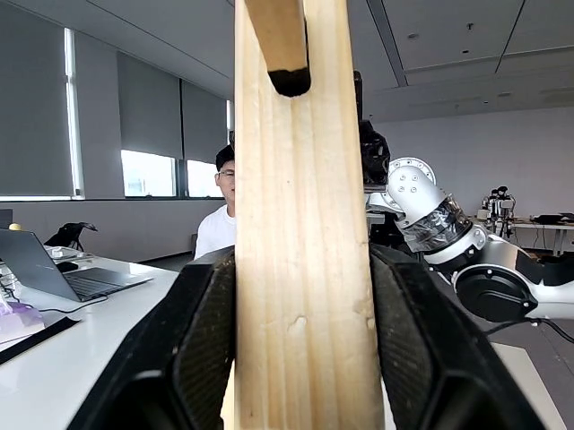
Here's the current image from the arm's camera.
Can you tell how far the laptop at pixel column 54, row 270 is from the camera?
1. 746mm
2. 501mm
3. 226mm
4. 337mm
1
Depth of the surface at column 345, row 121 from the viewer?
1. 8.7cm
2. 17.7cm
1
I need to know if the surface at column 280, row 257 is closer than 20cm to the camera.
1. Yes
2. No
1
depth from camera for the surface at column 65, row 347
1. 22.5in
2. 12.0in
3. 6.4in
1
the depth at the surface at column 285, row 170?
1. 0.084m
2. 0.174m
1
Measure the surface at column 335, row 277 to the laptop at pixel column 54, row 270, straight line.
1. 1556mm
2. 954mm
2
